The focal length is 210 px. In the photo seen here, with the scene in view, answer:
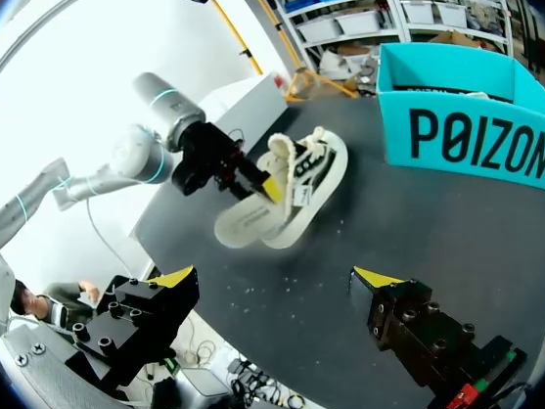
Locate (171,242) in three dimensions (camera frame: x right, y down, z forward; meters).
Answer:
(-0.284, 0.107, 0.530)

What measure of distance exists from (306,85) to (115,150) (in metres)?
2.420

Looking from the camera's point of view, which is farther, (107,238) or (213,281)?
(107,238)

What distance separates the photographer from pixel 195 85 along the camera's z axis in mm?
1553

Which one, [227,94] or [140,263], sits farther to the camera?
[140,263]

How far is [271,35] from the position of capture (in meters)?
1.717

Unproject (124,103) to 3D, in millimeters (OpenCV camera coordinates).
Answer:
(-1118, -752, 1124)

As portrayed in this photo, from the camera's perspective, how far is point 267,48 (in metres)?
1.853

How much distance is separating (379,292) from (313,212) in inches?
11.11

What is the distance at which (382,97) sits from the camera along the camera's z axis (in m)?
0.240

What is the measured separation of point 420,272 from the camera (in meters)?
0.220

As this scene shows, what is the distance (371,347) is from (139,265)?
1.850m

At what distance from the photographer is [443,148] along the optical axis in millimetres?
239

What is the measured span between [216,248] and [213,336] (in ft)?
3.320

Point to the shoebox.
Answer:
(469, 143)

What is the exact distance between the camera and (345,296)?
0.258 m

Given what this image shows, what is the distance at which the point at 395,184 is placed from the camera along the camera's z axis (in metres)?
0.315

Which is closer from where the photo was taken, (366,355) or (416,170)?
(366,355)

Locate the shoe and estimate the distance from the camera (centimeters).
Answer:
(309, 176), 33.6 centimeters

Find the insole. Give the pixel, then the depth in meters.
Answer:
(244, 224), 0.307 meters
